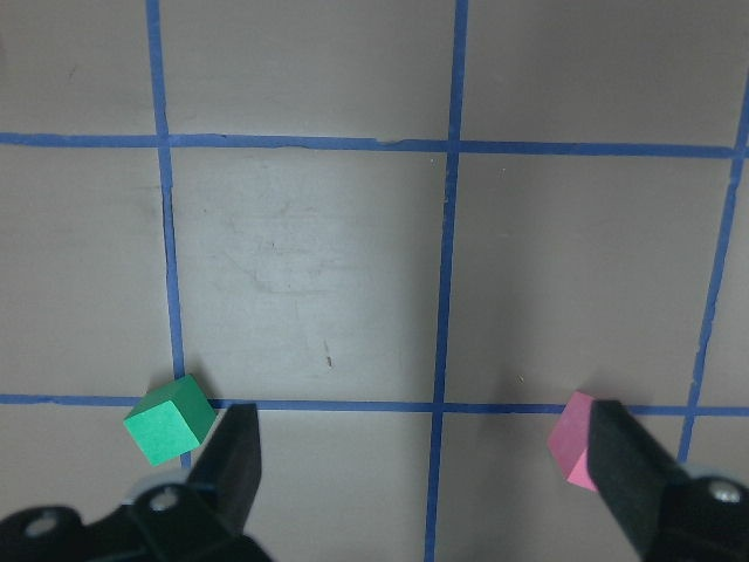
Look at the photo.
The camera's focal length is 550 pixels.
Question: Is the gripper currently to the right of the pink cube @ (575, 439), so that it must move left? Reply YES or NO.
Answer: NO

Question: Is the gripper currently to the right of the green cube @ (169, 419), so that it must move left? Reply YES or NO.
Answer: YES

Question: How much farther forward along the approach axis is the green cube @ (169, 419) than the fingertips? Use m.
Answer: 0.271 metres

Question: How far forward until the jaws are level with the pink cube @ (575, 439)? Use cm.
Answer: 29.9 centimetres

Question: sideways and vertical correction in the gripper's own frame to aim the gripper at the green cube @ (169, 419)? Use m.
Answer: left: 0.197 metres and down: 0.138 metres

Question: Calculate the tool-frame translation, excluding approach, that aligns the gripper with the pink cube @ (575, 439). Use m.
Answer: right: 0.151 metres and down: 0.167 metres

